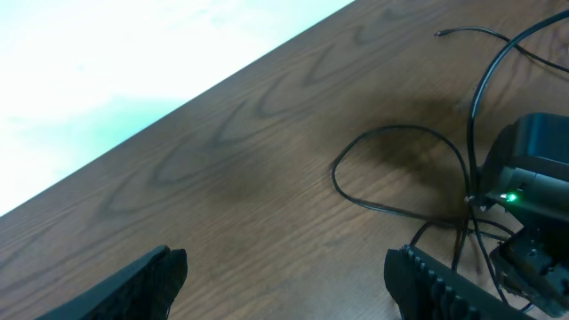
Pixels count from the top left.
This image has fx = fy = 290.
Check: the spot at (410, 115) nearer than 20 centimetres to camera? no
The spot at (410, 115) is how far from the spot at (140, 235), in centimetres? 46.0
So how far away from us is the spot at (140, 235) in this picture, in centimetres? 42.2
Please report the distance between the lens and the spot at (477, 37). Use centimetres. 53.6
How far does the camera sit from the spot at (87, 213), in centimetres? 44.3
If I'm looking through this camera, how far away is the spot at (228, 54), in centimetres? 49.8
